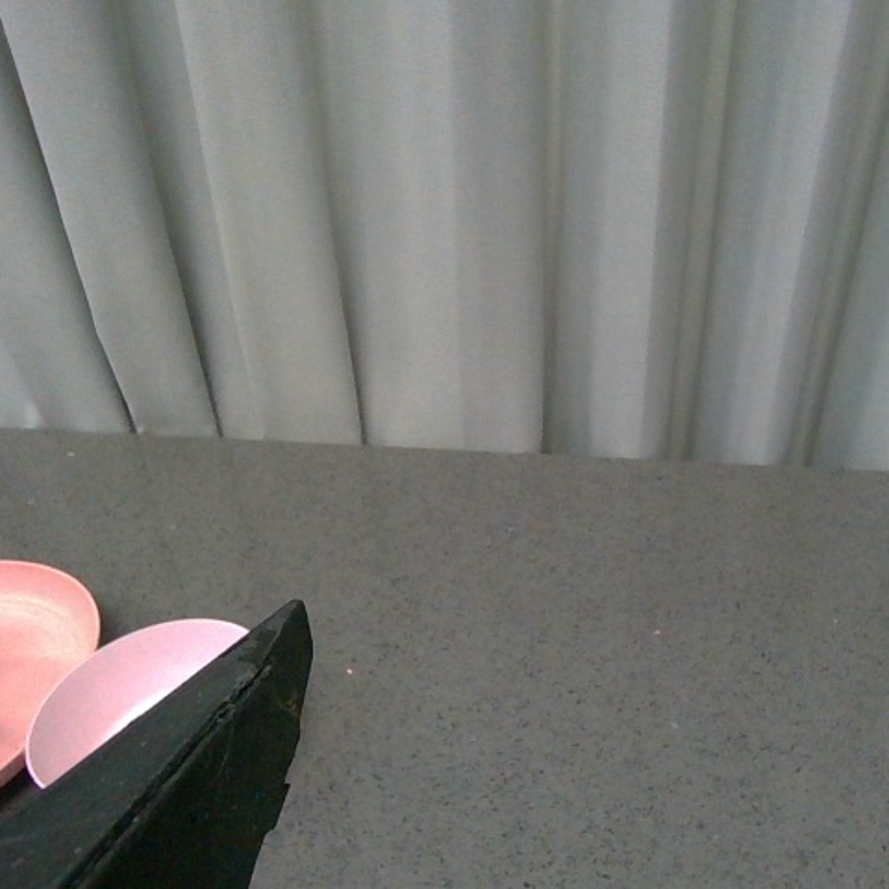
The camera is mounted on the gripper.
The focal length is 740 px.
Quick one: fingertip distance to the plate seen at [139, 667]? No need to be exact. Reply in plain English. Answer: It measures 42 centimeters.
